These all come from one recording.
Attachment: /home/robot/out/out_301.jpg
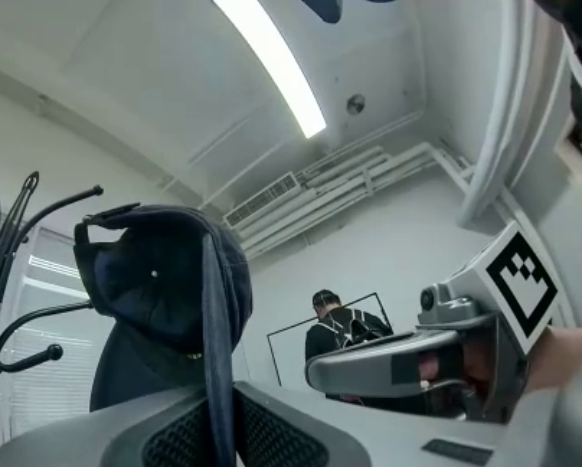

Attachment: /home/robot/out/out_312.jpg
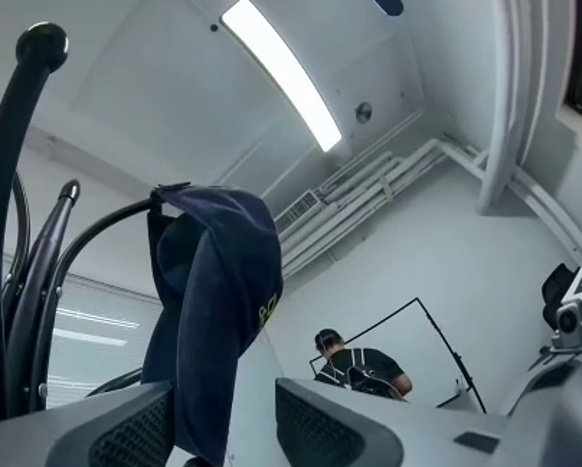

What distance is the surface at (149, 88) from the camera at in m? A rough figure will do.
1.3
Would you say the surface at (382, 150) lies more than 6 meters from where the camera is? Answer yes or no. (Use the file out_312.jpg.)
no
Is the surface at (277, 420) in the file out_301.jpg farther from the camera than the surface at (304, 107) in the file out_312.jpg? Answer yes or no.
no
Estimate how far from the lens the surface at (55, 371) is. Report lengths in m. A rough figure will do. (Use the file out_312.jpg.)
0.5
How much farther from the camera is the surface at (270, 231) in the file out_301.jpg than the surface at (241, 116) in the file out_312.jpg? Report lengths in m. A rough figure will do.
0.8
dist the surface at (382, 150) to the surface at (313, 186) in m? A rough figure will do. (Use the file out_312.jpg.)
1.0
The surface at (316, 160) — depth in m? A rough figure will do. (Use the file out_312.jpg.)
2.5
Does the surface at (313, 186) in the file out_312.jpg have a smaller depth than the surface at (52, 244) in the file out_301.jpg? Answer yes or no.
no
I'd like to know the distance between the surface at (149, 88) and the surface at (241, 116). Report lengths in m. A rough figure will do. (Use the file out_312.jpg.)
0.8
